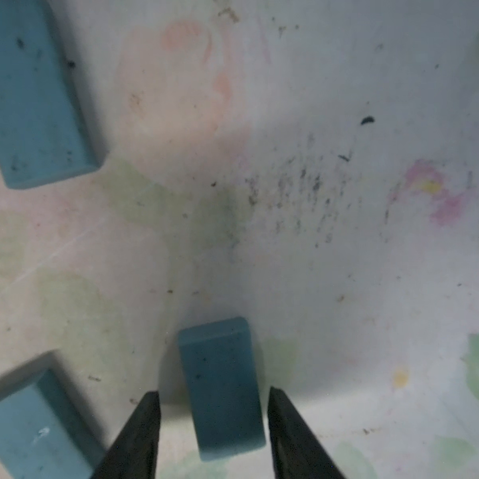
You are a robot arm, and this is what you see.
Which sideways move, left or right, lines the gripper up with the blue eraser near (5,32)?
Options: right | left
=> left
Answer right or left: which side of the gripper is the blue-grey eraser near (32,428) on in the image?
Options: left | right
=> left
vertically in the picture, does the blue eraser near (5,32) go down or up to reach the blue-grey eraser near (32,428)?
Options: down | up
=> down
